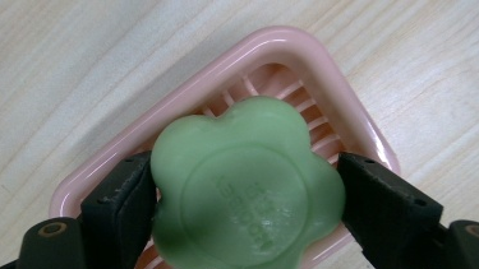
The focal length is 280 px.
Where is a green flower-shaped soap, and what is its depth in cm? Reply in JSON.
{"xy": [247, 202], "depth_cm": 7.1}
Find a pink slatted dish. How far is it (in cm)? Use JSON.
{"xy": [102, 163], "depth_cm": 10.4}
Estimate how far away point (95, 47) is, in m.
0.125
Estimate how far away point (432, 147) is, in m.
0.135
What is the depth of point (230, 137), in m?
0.071
